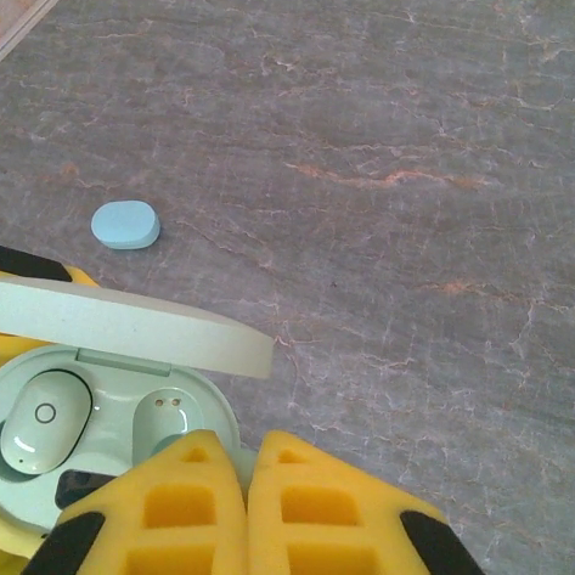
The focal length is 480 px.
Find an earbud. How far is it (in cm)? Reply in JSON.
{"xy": [45, 422], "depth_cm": 9.9}
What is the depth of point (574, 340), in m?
0.368
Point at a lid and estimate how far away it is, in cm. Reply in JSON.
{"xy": [80, 316], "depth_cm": 7.7}
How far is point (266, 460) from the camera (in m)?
0.079
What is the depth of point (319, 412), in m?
0.373
